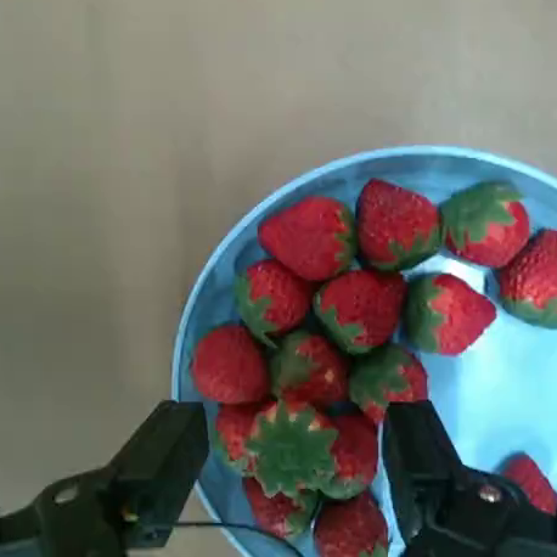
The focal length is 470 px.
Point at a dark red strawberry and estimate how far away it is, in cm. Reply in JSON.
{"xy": [485, 219], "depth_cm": 16.2}
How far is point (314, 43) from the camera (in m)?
0.195
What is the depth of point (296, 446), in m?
0.163
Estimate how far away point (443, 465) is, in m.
0.105
